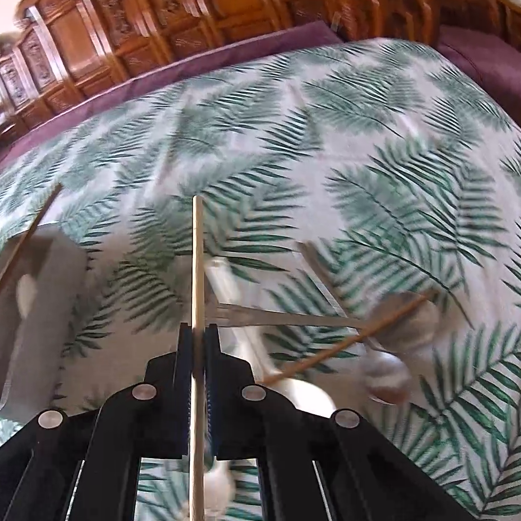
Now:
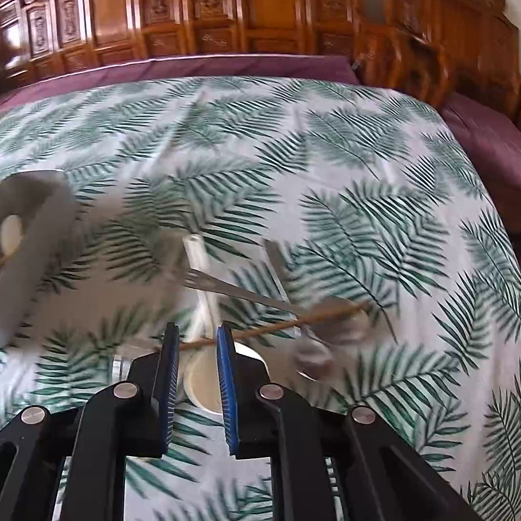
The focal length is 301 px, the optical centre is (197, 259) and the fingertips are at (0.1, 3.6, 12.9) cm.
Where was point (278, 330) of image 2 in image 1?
[339, 351]
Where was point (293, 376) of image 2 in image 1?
[366, 402]
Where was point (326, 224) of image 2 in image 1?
[362, 206]
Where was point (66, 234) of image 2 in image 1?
[80, 288]
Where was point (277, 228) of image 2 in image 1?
[308, 225]
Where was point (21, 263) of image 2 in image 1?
[39, 326]
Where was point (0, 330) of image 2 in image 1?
[33, 406]
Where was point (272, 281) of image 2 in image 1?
[318, 291]
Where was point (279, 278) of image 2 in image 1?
[326, 285]
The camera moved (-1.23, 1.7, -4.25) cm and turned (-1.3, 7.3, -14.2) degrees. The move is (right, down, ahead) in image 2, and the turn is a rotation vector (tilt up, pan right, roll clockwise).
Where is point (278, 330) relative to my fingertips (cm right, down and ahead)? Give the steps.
In image 1: (339, 351)
Lens distortion: too large to triangulate
Estimated depth ≈ 22.7 cm
Right of the camera ≈ 6.4 cm
Down from the camera ≈ 5.6 cm
From the fingertips = (right, down, depth) - fingertips = (6.4, 5.6, 22.7) - (0.1, 3.6, 12.9) = (6.3, 2.0, 9.8) cm
Between the fingers? no
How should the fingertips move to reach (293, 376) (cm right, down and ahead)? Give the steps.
In image 1: (366, 402)
Lens distortion: too large to triangulate
Estimated depth ≈ 20.4 cm
Right of the camera ≈ 7.2 cm
Down from the camera ≈ 8.6 cm
From the fingertips = (right, down, depth) - fingertips = (7.2, 8.6, 20.4) - (0.1, 3.6, 12.9) = (7.1, 5.0, 7.5) cm
Between the fingers? no
